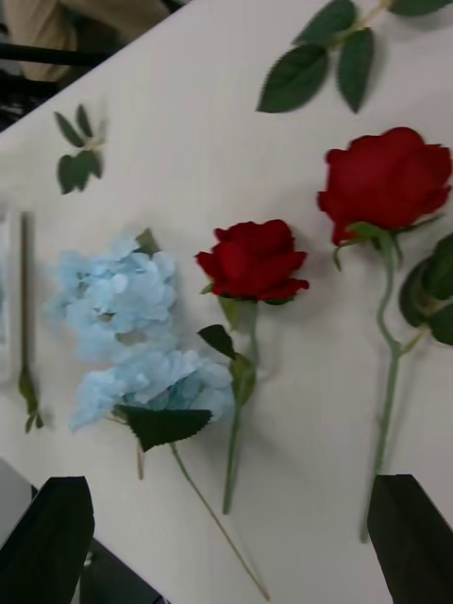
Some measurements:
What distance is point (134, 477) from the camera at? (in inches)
20 inches.
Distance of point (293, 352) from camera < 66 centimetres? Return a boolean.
True
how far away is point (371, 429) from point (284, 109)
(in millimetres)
287 millimetres.
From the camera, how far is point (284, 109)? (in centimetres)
33 centimetres.
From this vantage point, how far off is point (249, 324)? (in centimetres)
37 centimetres.
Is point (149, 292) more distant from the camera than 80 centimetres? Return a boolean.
False
